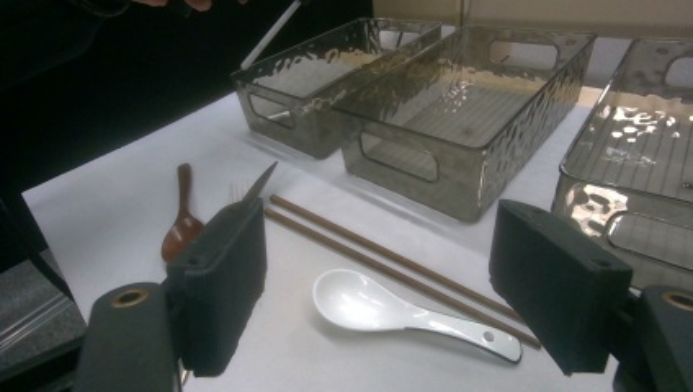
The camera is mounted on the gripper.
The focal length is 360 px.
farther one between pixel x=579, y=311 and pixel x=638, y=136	pixel x=638, y=136
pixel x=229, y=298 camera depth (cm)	7.2
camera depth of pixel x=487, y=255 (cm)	27.2
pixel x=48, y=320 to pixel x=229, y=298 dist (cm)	161.3
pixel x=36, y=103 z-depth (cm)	88.5
